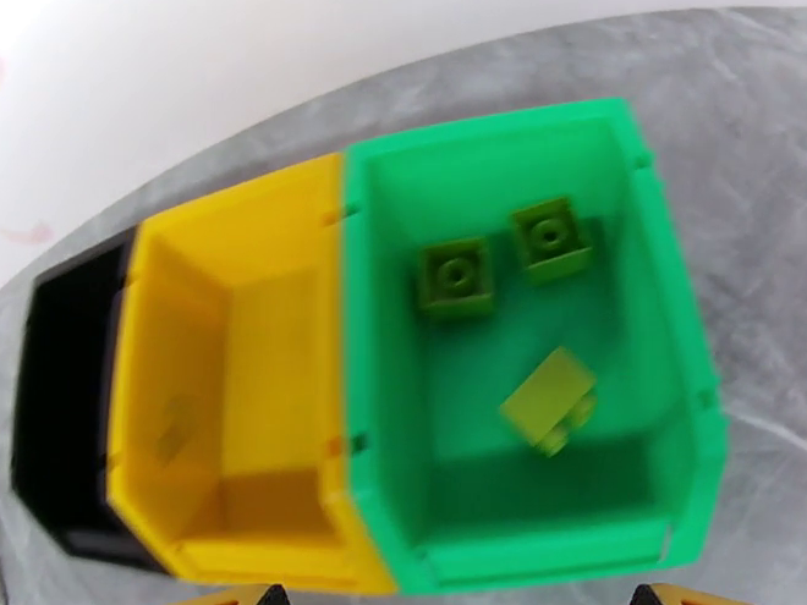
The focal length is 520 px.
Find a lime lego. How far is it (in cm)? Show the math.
Position in the image: (548, 401)
Edges: (522, 436), (586, 368)
Size in the image = √((586 − 522)² + (436 − 368)²) = 93 px
True size ≈ 3.4 cm
Depth = focal length × true size ÷ size in the image = 520 × 3.4 ÷ 93 = 19.0 cm
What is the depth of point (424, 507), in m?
0.208
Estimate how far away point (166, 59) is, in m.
0.254
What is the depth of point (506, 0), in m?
0.274
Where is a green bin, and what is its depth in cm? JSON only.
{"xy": [685, 388], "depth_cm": 15.1}
